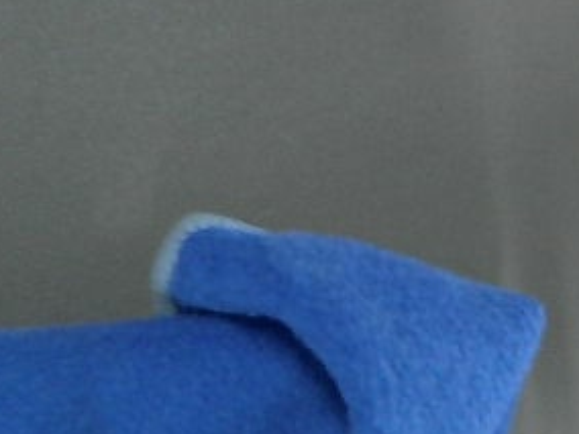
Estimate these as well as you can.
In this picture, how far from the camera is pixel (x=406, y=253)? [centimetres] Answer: 20 centimetres
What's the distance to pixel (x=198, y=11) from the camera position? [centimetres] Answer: 19 centimetres
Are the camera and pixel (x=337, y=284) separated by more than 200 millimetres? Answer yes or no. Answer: No
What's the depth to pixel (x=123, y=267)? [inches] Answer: 8 inches
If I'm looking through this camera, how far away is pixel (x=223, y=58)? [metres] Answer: 0.19 metres
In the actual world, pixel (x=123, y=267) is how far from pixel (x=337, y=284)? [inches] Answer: 2 inches
